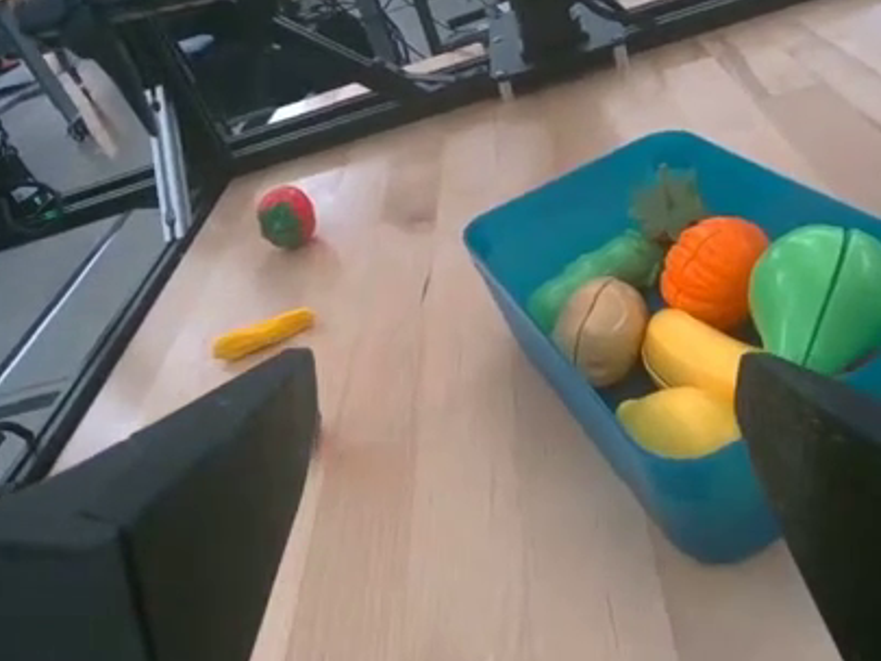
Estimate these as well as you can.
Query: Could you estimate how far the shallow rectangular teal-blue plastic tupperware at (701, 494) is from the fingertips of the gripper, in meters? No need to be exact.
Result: about 0.13 meters
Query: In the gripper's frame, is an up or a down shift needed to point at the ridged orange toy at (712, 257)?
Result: down
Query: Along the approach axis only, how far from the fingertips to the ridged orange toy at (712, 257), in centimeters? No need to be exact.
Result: about 19 centimeters
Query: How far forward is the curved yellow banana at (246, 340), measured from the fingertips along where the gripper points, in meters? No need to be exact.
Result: about 0.31 meters
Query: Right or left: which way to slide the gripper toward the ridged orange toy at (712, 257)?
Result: right
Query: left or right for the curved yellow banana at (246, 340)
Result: left
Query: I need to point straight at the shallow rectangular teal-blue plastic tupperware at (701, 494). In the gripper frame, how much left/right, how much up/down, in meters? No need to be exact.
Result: 0.06 meters right, then 0.08 meters down
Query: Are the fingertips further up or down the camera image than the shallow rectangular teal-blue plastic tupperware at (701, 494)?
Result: up
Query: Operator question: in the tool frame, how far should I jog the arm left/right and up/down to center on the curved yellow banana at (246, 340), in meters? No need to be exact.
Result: 0.15 meters left, then 0.14 meters down
